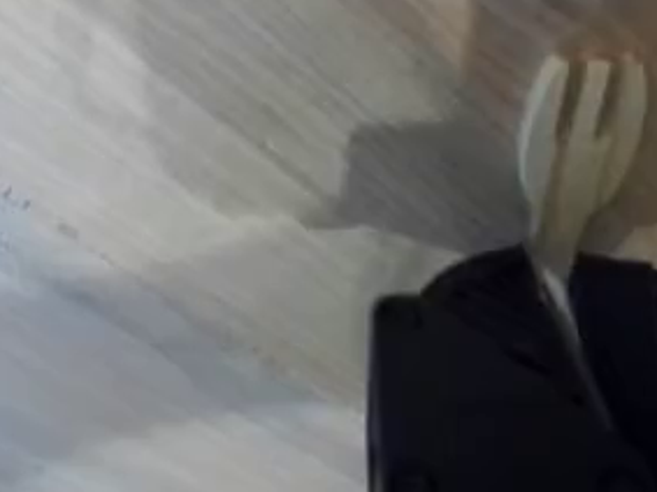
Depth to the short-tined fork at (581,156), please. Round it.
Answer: I'd say 20 centimeters.
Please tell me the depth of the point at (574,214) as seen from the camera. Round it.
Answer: I'd say 20 centimeters.
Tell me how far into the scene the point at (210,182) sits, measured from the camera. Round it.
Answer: Maybe 19 centimeters.
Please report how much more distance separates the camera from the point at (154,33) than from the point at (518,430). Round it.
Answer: Approximately 5 centimeters.
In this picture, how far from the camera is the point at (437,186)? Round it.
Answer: Approximately 19 centimeters.
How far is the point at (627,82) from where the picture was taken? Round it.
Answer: The depth is 18 centimeters.
